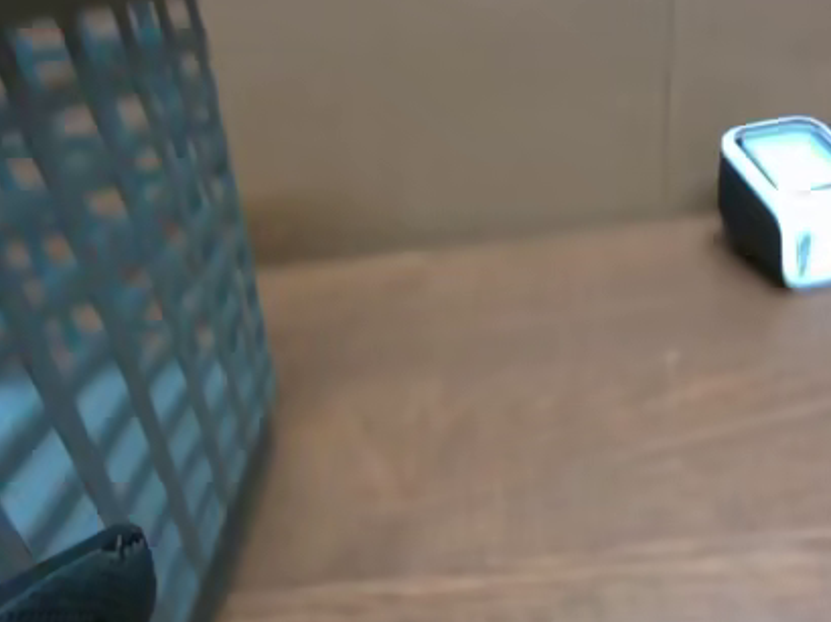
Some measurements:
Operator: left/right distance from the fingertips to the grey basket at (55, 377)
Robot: Roughly 11.7 centimeters to the left.
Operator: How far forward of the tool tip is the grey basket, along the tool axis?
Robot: Roughly 8.1 centimeters ahead of the tips.
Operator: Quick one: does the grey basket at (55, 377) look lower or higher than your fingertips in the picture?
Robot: In the picture, the grey basket at (55, 377) appears higher than the fingertips.
